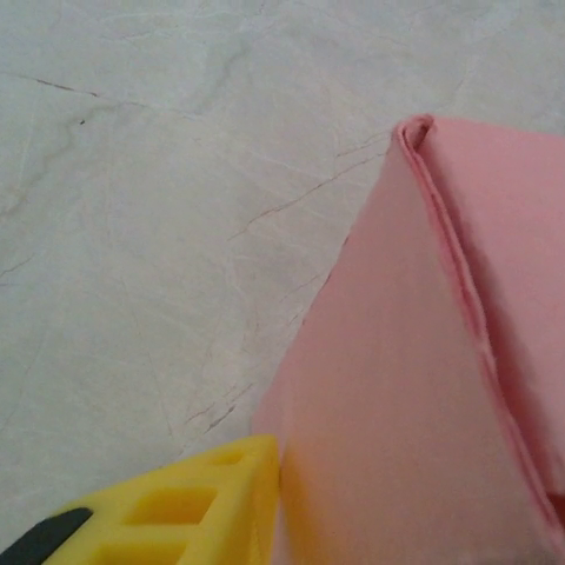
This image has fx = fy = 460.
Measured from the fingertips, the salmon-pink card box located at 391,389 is 4.2 centimetres away.
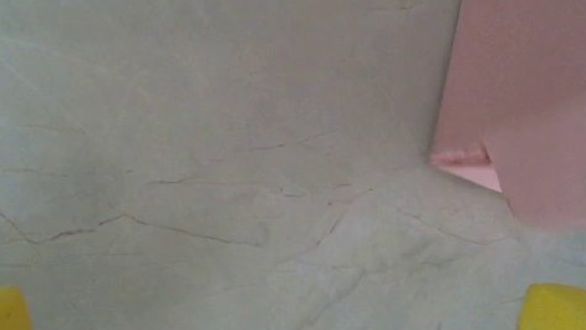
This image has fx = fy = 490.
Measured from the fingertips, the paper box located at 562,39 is 14.8 centimetres away.
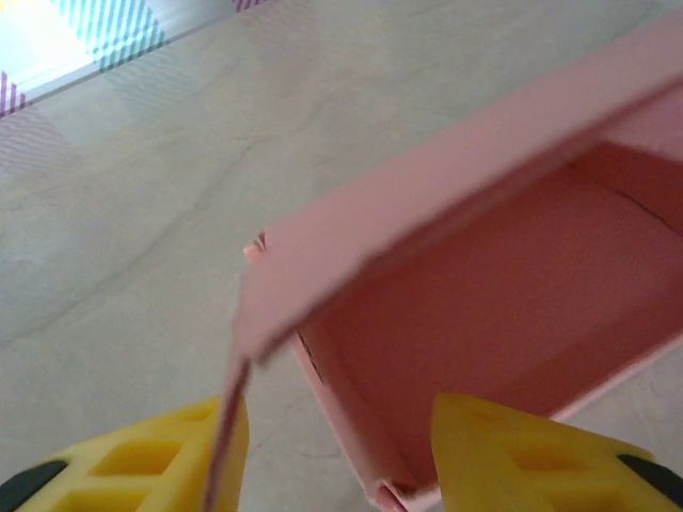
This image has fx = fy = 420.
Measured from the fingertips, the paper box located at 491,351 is 7.9 centimetres away.
